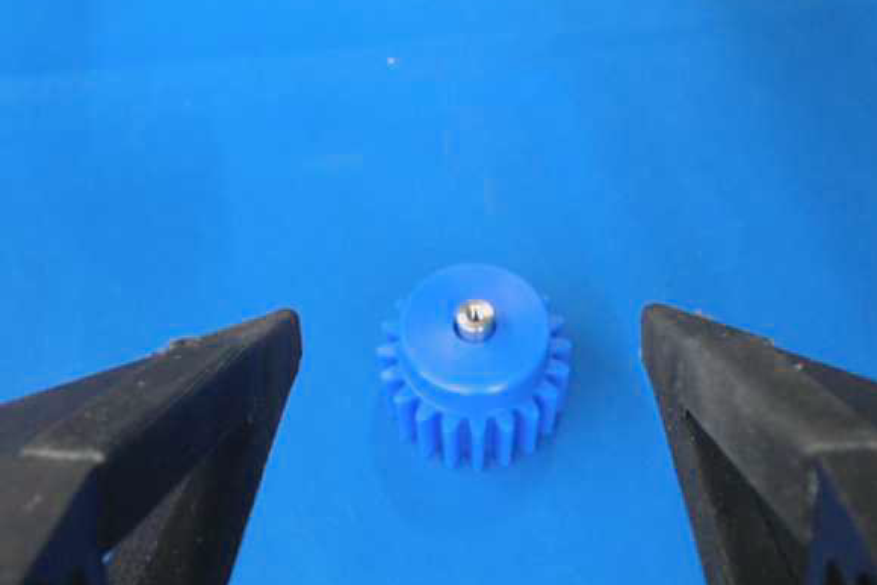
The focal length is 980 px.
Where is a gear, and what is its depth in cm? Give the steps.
Location: (475, 354)
Endpoints: (405, 439), (543, 301)
Size in pixels = √((543 - 405)² + (439 - 301)²) = 195 px
Physical size ≈ 6.6 cm
Depth = focal length × physical size / size in pixels = 980 × 6.6 / 195 = 33.2 cm
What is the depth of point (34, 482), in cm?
8.5
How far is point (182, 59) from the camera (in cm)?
43.9
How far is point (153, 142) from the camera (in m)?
0.41
